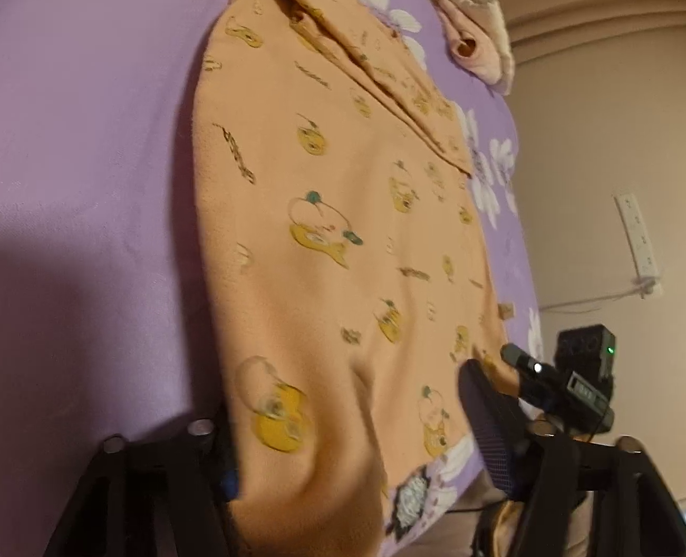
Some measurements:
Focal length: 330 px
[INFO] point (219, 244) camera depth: 10.0 cm
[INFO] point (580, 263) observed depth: 98.2 cm
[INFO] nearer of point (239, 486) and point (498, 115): point (239, 486)
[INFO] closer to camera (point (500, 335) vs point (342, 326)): point (342, 326)
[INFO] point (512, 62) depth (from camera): 56.7 cm
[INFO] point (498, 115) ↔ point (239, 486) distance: 90.2 cm
